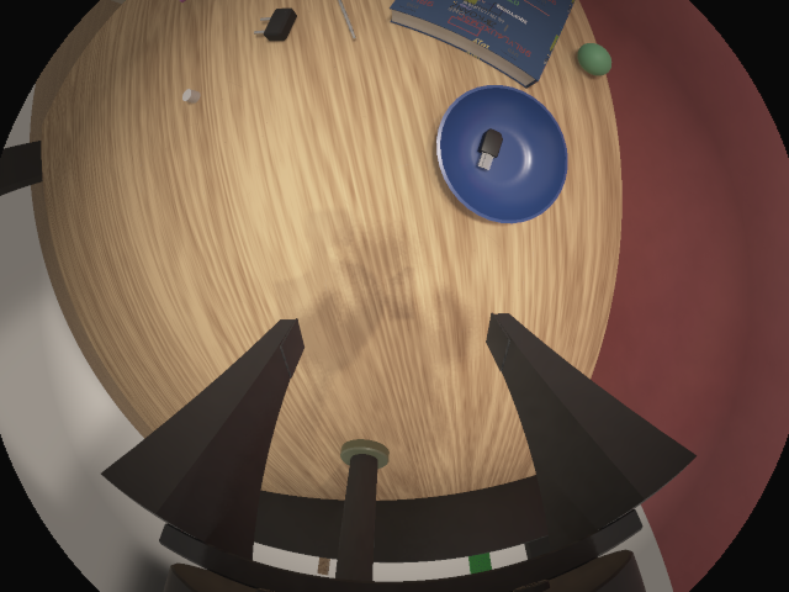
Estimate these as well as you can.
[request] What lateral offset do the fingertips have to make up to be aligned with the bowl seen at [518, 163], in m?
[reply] Right 0.127 metres
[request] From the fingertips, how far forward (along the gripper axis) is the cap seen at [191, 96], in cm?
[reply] Approx. 16.8 centimetres
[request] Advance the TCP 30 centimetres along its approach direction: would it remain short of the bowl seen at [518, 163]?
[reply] No
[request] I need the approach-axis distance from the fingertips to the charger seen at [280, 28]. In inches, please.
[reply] Approx. 6.3 inches
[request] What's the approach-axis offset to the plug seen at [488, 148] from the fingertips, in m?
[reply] Approx. 0.156 metres
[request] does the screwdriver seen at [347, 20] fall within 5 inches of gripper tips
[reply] No
